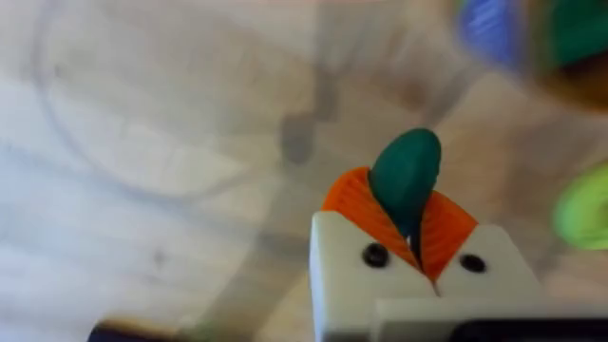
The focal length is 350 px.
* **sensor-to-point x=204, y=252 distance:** 31cm.
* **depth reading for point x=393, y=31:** 24cm.
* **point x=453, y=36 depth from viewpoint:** 24cm.
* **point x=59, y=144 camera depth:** 26cm.
